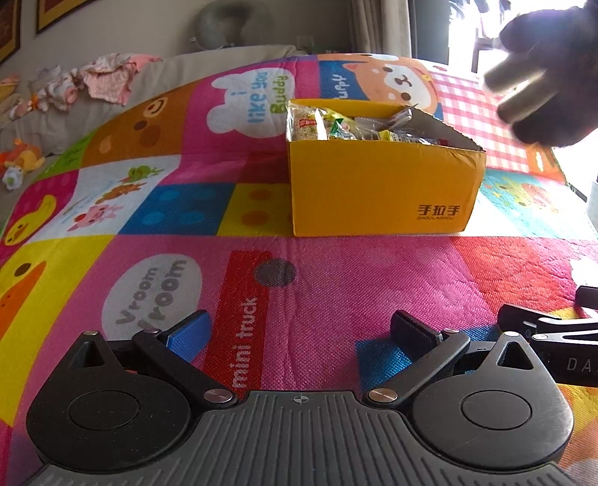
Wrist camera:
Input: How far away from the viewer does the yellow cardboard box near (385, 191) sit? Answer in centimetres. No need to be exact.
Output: 19
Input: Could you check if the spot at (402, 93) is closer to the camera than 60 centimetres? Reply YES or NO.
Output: YES.
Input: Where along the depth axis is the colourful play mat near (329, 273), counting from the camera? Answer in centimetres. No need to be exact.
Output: 19
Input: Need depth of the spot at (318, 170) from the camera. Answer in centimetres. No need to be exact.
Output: 18
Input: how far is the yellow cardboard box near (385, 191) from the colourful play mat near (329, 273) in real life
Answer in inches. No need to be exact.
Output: 3
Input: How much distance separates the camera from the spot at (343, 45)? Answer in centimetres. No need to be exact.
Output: 89
